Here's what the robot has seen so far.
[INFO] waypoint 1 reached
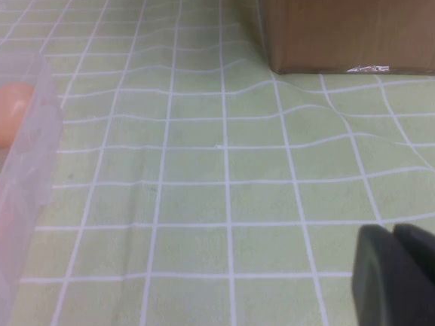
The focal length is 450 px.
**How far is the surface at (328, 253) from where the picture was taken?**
Looking through the camera, the surface at (328, 253) is about 273 millimetres away.

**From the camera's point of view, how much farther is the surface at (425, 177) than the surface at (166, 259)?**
The extra depth of the surface at (425, 177) over the surface at (166, 259) is 45 millimetres.

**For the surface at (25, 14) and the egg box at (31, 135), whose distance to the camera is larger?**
Of the surface at (25, 14) and the egg box at (31, 135), the one farther from the camera is the surface at (25, 14).

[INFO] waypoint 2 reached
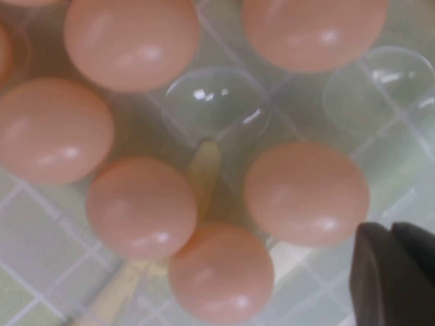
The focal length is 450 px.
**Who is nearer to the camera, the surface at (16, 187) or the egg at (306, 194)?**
For the surface at (16, 187) versus the egg at (306, 194), closer to the camera is the egg at (306, 194).

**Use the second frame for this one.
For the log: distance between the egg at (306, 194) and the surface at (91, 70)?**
The Euclidean distance from the egg at (306, 194) to the surface at (91, 70) measures 100 millimetres.

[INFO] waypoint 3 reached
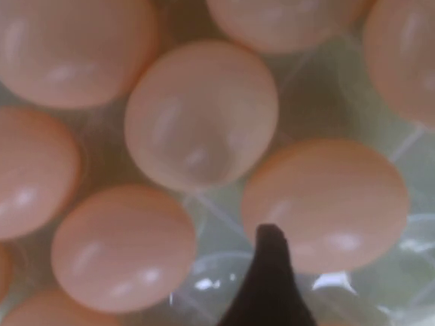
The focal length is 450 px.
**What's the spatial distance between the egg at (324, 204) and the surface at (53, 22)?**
Between the egg at (324, 204) and the surface at (53, 22), the distance is 101 millimetres.

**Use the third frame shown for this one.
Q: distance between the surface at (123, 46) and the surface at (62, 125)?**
From the surface at (123, 46) to the surface at (62, 125) it is 41 millimetres.

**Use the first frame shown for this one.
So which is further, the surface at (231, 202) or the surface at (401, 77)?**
Of the surface at (231, 202) and the surface at (401, 77), the one farther from the camera is the surface at (401, 77).

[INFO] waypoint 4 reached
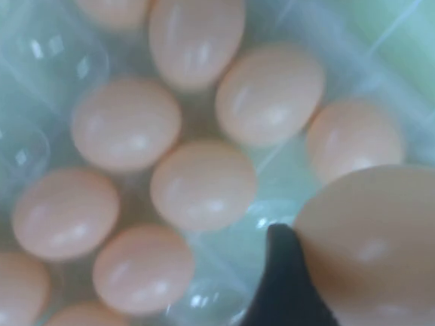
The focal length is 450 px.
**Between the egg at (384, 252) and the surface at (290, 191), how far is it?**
The real-world distance between the surface at (290, 191) and the egg at (384, 252) is approximately 155 millimetres.

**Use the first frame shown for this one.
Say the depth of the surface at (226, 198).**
The photo places the surface at (226, 198) at a depth of 312 millimetres.

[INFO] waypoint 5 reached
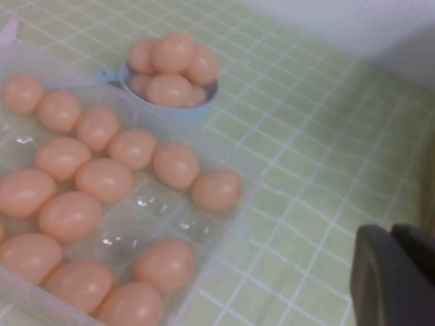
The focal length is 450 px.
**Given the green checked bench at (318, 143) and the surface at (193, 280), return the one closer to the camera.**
When the green checked bench at (318, 143) and the surface at (193, 280) are compared by distance to the camera, the closer is the surface at (193, 280).

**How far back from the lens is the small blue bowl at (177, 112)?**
From the viewpoint of this photo, the small blue bowl at (177, 112) is 503 millimetres away.

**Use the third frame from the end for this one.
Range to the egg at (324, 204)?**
The scene depth at the egg at (324, 204) is 143 millimetres.

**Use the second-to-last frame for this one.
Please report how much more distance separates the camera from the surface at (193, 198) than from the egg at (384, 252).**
Behind the egg at (384, 252), at a greater camera distance, sits the surface at (193, 198), by 122 millimetres.

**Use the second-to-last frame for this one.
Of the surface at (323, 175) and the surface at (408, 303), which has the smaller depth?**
Out of the surface at (323, 175) and the surface at (408, 303), closest to the camera is the surface at (408, 303).

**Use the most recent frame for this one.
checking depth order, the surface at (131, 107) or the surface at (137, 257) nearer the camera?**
Of the surface at (131, 107) and the surface at (137, 257), the shallower in depth is the surface at (137, 257).

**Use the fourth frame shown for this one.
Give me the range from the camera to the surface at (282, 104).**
From the lens, the surface at (282, 104) is about 213 millimetres away.

